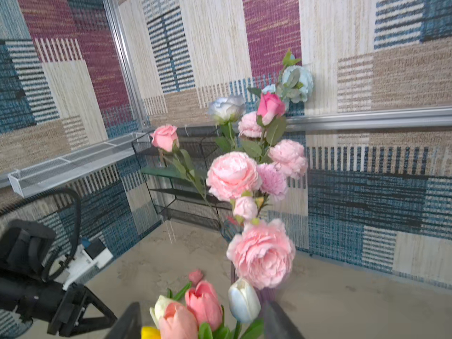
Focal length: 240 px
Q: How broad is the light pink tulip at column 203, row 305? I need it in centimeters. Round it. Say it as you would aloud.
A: Three centimetres
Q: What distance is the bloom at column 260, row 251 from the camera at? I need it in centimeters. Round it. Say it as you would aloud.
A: Twenty-six centimetres
